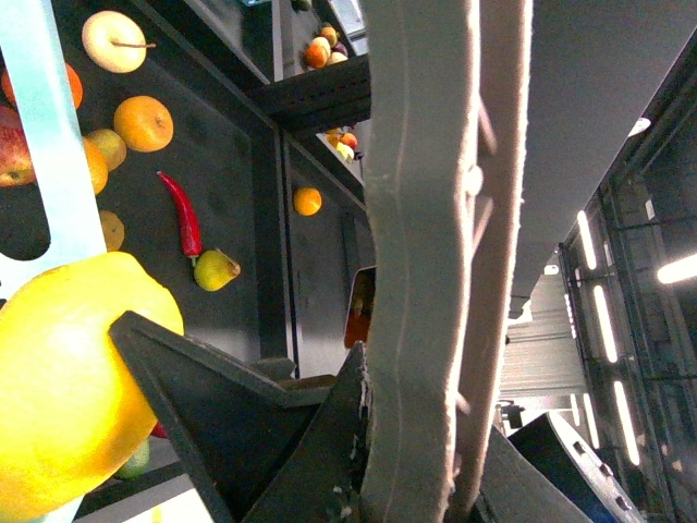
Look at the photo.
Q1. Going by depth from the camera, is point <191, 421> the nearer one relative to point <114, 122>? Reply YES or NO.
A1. YES

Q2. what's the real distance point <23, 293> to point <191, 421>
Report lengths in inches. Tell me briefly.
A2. About 2.6 inches, straight-line.

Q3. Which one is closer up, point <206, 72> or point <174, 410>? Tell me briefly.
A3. Should be point <174, 410>.

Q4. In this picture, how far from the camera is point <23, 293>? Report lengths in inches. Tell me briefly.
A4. 5.1 inches from the camera.

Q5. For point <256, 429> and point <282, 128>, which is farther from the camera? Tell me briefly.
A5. Looks like point <282, 128>.

